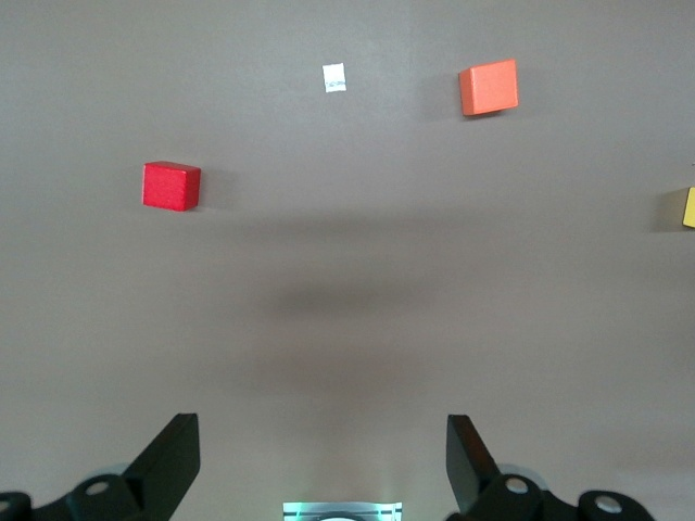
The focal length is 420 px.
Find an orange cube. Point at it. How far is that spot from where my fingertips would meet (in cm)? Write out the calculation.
Where the fingertips would meet: at (324, 424), depth ~ 16.4 cm
Orange cube: at (489, 87), depth ~ 46.0 cm
Forward = object depth - fingertip depth = 46.0 - 16.4 = 29.6 cm
Right of the fingertips ~ 16.2 cm
Down from the fingertips ~ -25.8 cm
Straight-line distance = sqrt(forward**2 + right**2 + down**2) = sqrt(29.6**2 + 16.2**2 + (-25.8)**2) = 42.5 cm
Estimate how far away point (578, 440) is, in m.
0.653
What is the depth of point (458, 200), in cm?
54.1
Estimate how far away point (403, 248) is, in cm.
56.0
